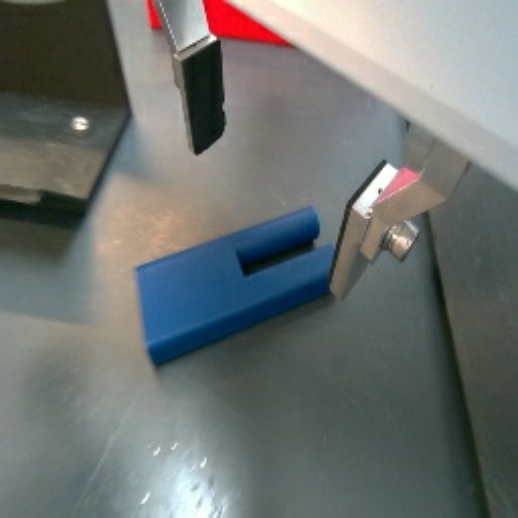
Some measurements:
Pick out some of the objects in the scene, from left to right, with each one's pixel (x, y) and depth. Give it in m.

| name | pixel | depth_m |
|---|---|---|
| black metal bracket | [63, 100] | 0.229 |
| blue plastic block | [193, 298] | 0.149 |
| red object | [223, 21] | 0.287 |
| red object | [405, 177] | 0.097 |

